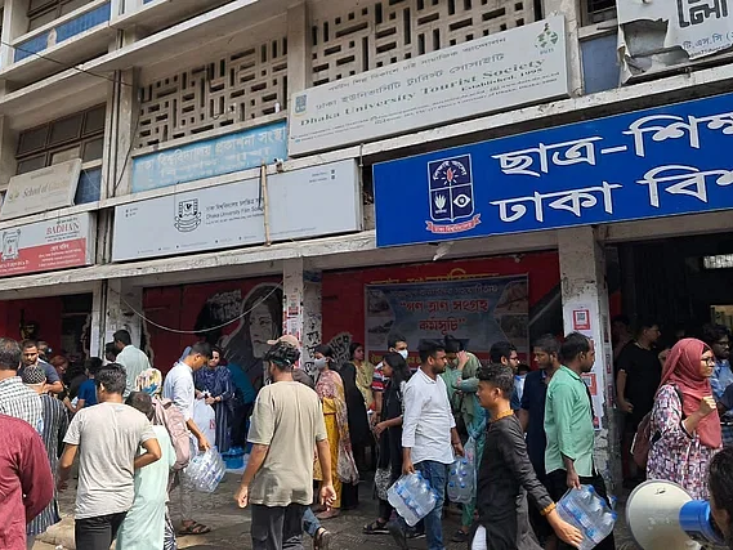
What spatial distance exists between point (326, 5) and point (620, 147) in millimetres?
4499

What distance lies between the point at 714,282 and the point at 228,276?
6.68 meters

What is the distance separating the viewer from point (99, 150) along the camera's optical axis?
10640 mm

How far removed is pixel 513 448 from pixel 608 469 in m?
3.12

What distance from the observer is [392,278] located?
334 inches

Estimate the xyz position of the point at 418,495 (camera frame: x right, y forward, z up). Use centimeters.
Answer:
(38, 444, -161)

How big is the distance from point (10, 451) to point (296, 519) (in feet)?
6.35

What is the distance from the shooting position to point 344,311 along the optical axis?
8886 millimetres

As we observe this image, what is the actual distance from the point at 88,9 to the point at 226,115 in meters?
3.89

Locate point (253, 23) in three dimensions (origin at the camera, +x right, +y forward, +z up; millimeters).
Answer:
(-1586, 8446, 3511)

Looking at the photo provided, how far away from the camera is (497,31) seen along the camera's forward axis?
6.62m

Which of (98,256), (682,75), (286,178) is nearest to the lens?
(682,75)

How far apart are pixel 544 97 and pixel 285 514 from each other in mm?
4504

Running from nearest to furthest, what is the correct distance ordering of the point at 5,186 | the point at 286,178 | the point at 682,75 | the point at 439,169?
the point at 682,75 → the point at 439,169 → the point at 286,178 → the point at 5,186

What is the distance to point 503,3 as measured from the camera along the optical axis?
6653 mm

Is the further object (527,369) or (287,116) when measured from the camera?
(287,116)

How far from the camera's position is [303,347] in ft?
25.5

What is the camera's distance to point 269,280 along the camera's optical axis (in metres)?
9.61

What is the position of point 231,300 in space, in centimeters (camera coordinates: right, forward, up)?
(-225, 1006, -43)

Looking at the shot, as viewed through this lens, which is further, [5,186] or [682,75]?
[5,186]

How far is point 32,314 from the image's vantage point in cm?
1325

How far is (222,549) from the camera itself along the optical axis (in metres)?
5.09

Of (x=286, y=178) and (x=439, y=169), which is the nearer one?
(x=439, y=169)
